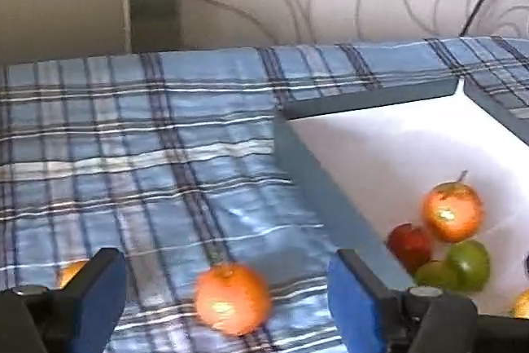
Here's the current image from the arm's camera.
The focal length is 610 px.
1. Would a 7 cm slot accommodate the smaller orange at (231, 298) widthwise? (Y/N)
Y
